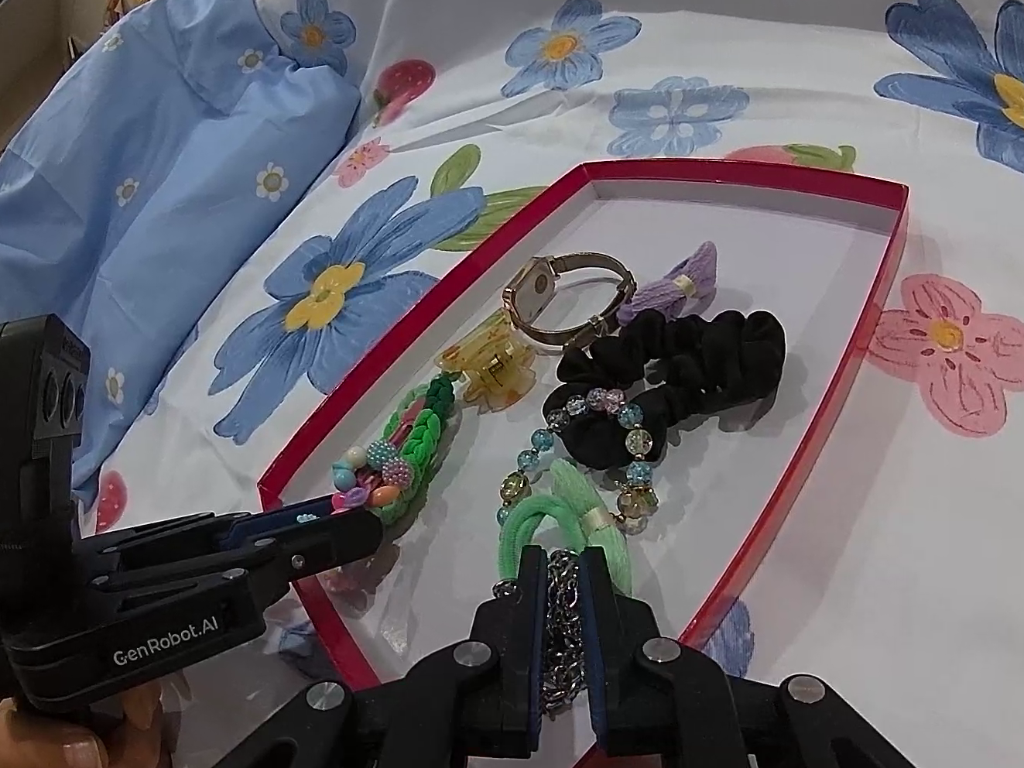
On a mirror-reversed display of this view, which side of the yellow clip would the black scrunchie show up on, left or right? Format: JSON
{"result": "left"}
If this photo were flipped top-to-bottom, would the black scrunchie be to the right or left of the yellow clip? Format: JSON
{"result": "right"}
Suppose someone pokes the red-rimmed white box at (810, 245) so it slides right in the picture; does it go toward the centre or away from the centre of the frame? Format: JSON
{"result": "away from the centre"}
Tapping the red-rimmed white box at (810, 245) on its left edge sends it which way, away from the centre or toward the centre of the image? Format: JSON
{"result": "away from the centre"}
